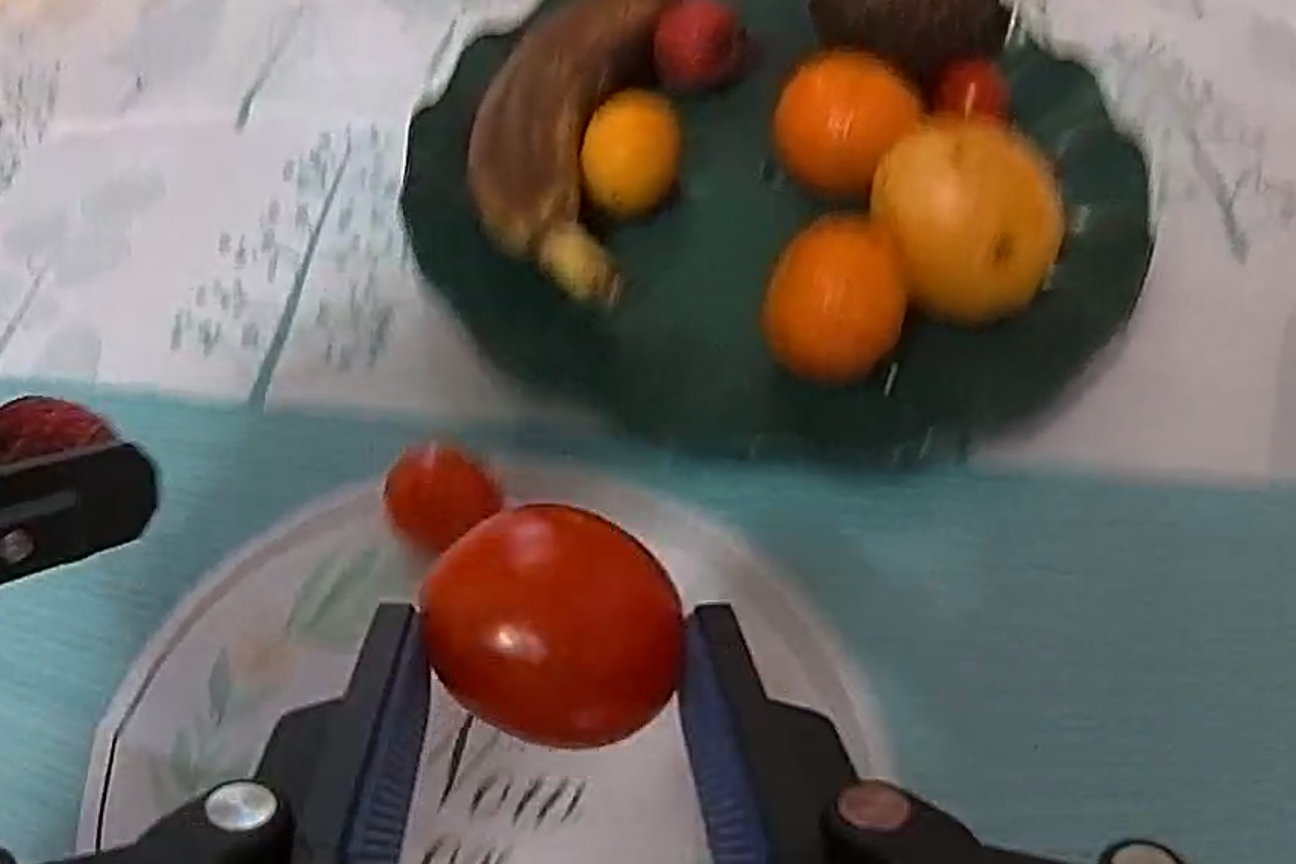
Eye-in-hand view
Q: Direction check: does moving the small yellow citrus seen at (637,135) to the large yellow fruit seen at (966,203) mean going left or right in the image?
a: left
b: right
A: b
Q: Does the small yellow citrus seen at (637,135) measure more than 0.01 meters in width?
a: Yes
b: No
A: a
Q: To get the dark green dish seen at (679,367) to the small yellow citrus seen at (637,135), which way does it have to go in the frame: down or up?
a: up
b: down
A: a
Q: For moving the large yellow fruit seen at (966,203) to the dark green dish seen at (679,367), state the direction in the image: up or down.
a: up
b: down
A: b
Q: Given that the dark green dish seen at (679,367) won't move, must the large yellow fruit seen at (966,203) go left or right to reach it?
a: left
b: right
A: a
